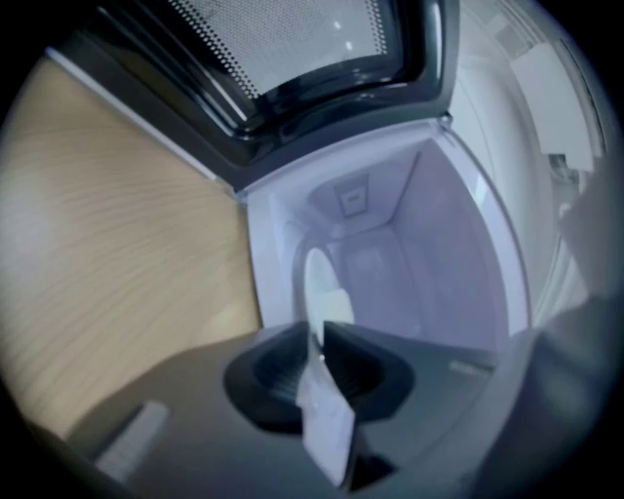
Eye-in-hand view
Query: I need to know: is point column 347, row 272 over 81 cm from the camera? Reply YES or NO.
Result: NO.
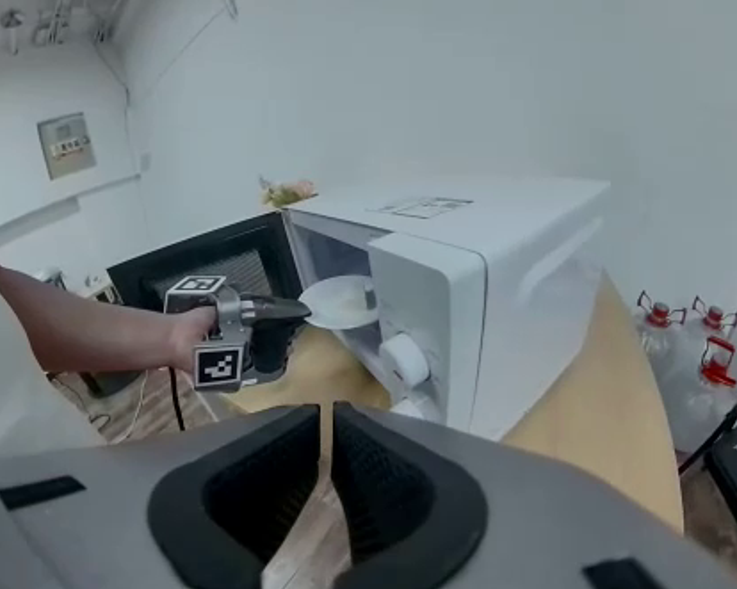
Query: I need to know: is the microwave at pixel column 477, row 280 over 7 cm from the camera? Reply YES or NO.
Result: YES.
